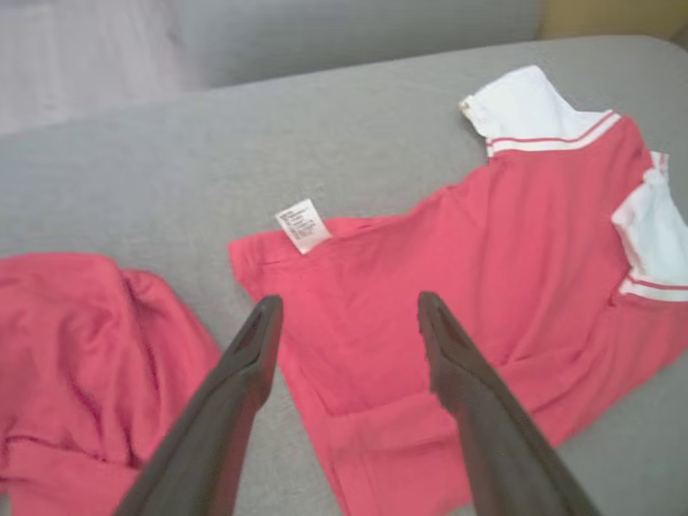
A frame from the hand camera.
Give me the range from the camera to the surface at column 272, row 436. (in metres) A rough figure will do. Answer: 0.21
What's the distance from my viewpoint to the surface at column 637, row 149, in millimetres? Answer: 337
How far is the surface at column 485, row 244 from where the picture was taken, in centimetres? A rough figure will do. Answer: 27
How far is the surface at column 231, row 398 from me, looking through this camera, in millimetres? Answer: 70
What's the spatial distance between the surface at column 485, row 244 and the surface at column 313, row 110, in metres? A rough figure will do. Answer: 0.19
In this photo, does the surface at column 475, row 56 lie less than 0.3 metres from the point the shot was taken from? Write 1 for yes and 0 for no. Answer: 0
